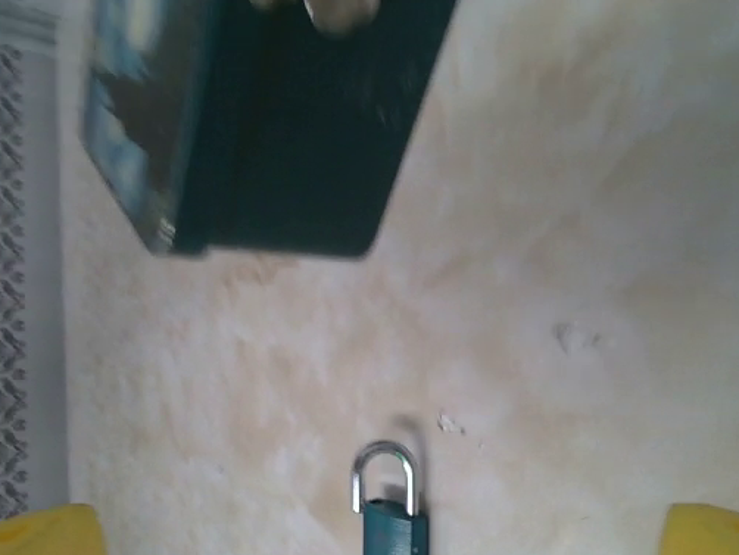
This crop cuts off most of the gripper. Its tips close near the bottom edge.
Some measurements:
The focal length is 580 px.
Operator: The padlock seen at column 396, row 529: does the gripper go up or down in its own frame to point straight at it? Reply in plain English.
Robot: In the gripper frame, pointing straight at the padlock seen at column 396, row 529 requires the gripper to move down.
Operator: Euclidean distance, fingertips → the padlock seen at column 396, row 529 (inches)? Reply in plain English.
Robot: The padlock seen at column 396, row 529 lies roughly 4 in from the fingertips.
